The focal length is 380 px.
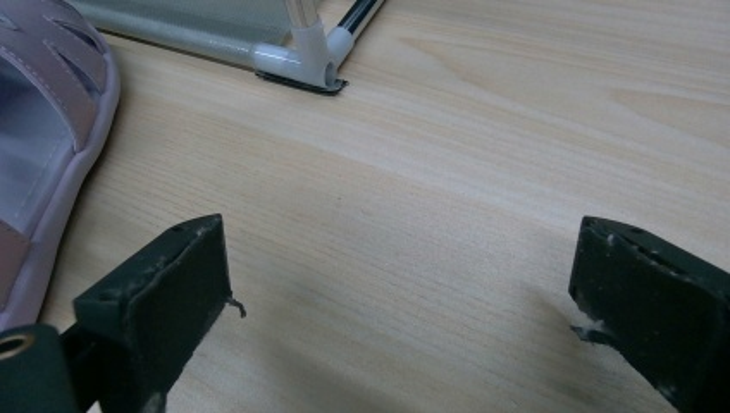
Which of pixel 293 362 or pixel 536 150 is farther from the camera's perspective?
pixel 536 150

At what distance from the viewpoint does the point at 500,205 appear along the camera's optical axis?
0.398ft

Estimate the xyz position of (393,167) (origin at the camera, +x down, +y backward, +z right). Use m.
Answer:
(-0.014, -0.132, 0.010)

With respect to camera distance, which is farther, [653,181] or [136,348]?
[653,181]

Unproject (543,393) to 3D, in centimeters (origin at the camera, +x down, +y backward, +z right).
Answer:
(4.7, -9.3, 4.5)

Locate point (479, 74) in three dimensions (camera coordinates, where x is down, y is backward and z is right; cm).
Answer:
(-5.4, -15.2, 4.7)

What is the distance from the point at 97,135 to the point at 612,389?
0.185m

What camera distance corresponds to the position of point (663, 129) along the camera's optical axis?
0.131 meters

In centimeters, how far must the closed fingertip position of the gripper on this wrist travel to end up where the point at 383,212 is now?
1.2

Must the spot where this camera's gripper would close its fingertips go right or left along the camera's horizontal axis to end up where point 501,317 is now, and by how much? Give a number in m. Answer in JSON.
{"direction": "right", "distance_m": 0.029}

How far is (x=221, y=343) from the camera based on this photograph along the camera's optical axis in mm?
106

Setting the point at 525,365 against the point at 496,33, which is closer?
the point at 525,365

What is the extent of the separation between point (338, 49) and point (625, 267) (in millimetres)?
127

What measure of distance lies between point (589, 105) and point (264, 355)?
0.142 m

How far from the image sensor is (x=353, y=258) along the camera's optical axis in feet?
0.381

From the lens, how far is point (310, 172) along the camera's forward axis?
5.29 inches

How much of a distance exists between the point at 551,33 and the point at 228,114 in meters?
0.142

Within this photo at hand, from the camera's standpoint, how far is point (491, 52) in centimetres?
15.8

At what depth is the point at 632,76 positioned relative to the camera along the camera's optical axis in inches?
5.70

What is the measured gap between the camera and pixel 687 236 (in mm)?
111

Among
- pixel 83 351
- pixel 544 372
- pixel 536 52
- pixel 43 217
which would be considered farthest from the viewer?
pixel 536 52

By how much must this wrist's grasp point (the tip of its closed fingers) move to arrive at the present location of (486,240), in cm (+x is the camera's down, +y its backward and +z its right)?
(0.4, -0.3, 2.9)

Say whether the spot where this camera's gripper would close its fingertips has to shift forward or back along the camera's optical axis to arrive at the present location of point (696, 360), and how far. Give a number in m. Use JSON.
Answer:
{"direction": "back", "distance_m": 0.053}

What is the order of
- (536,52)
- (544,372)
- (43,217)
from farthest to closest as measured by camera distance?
(536,52) → (43,217) → (544,372)

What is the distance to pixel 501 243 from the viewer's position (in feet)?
0.376

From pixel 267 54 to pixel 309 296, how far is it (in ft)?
0.330

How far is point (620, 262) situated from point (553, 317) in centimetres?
3.7
